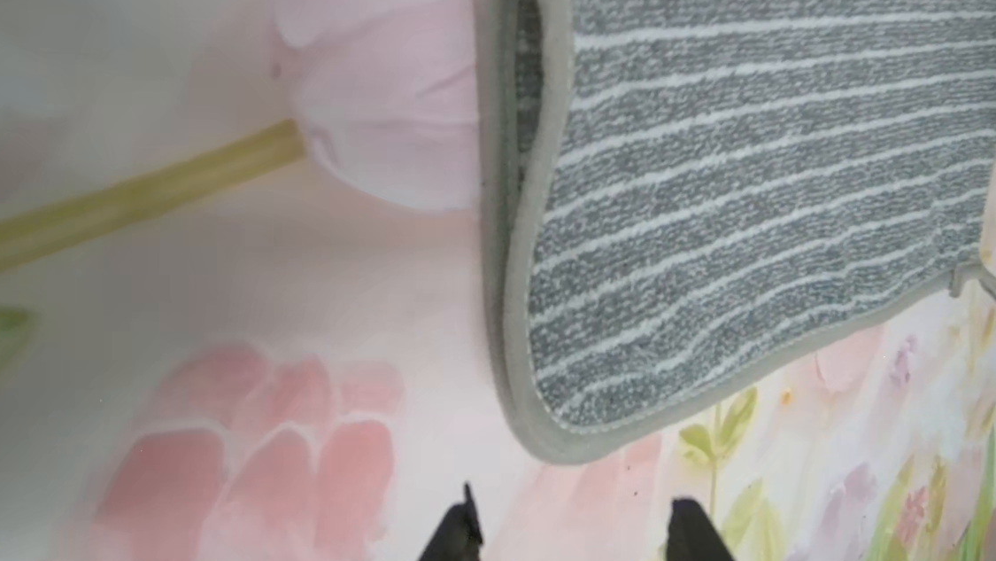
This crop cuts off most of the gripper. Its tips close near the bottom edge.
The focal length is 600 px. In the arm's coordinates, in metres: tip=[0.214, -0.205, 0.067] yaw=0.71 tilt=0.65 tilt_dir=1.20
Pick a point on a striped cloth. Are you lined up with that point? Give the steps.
Striped cloth: at (741, 116)
Going straight down, the gripper lands at: (440, 385)
Offset right in the picture ≈ 0.092 m
Offset up in the picture ≈ 0.057 m
Picture right, in the arm's axes = (cos(yaw), sin(yaw)) = (cos(0.71), sin(0.71)) = (0.758, 0.652)
Picture up, in the arm's axes = (-sin(yaw), cos(yaw)) = (-0.652, 0.758)
Move = offset right × picture right + offset up × picture up = 0.092 × (0.758, 0.652) + 0.057 × (-0.652, 0.758) = (0.033, 0.103) m
New position = tip + move = (0.214, -0.205) + (0.033, 0.103) = (0.247, -0.102) m
Distance to move = √(0.033² + 0.103²) = 0.108 m
Lined up (within 0.02 m)? 0.108 ≥ 0.02, so no
